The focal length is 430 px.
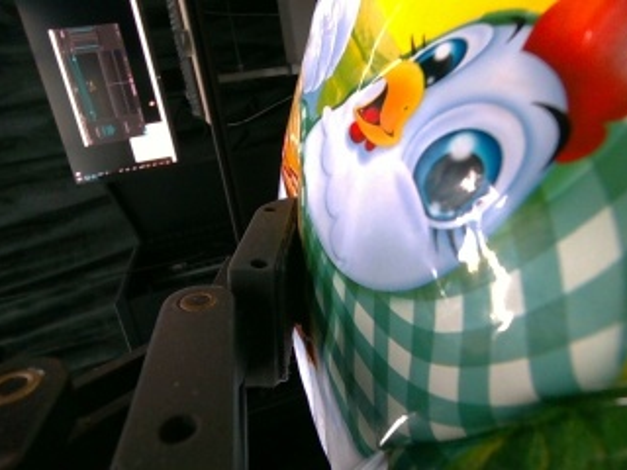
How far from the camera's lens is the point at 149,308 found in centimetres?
160.6

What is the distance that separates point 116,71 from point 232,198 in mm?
817

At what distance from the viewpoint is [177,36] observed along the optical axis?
1.506 meters

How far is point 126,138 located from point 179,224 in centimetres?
42.1

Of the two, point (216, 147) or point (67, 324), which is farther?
point (67, 324)

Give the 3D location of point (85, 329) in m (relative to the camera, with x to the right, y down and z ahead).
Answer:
(-1.129, 0.473, 2.193)

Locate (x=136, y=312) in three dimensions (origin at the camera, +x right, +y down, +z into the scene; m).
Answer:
(-0.640, 0.281, 1.593)

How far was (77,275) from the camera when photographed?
2.129 m

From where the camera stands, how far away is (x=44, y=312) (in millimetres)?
2136

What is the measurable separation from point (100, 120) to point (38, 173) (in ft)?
1.955

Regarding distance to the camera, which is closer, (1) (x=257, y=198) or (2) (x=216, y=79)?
(2) (x=216, y=79)

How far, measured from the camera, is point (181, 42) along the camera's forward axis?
1436mm

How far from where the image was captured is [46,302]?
2126 millimetres

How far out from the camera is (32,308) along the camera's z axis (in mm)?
2120

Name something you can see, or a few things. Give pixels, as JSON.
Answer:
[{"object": "pouch", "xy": [524, 243]}]

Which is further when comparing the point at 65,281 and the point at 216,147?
the point at 65,281

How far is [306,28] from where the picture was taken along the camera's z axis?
159.3cm

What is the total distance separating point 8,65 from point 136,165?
0.771 metres
